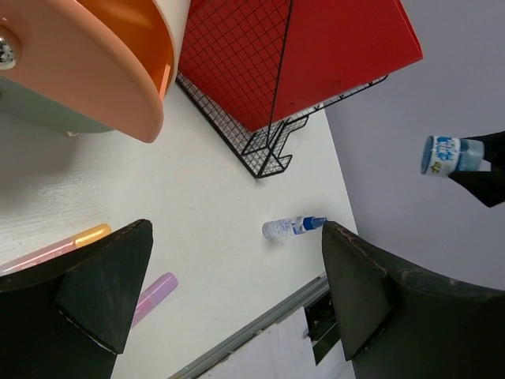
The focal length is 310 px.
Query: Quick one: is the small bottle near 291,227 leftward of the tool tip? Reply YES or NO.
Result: NO
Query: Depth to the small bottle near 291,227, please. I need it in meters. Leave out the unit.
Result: 0.549
